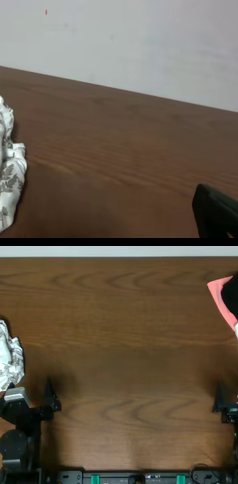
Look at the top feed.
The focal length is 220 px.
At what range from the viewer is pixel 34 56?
1.856ft

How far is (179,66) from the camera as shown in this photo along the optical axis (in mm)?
581

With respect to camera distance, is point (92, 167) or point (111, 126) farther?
point (111, 126)

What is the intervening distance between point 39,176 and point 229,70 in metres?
0.529

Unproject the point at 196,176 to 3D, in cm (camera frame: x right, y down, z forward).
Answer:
(12.7, 9.6, 38.2)

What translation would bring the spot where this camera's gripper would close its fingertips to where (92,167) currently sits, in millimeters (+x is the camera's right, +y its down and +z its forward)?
(-27, 42, 241)

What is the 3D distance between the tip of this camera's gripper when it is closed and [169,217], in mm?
240

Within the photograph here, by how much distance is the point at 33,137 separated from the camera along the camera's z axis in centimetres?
35.7

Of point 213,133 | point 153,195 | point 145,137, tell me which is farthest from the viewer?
point 213,133

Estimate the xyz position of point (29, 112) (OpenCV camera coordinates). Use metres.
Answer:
(-0.182, -0.013, 0.416)

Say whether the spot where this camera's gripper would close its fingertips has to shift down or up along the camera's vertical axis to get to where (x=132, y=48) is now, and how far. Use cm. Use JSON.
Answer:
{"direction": "up", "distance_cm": 21.4}

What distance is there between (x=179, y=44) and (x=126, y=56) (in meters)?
0.131

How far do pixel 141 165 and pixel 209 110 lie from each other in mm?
343

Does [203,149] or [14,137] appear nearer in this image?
[14,137]

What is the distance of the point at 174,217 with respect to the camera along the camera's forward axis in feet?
0.980

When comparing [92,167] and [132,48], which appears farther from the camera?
[132,48]

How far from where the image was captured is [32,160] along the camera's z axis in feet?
1.028

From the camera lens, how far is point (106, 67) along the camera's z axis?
582 millimetres

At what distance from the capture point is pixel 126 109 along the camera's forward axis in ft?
1.708

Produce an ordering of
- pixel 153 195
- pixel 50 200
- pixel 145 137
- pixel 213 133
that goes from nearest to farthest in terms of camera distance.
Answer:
pixel 50 200 < pixel 153 195 < pixel 145 137 < pixel 213 133

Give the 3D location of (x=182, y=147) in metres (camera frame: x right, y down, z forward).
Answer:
(0.121, 0.056, 0.442)

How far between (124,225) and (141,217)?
0.028 meters

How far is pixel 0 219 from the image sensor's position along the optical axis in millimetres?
210

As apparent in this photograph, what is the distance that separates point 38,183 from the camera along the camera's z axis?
0.282 meters

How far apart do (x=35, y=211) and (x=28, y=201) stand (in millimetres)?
18

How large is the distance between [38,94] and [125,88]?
24.4 cm

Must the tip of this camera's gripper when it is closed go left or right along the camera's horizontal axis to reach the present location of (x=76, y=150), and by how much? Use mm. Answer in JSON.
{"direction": "left", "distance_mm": 58}
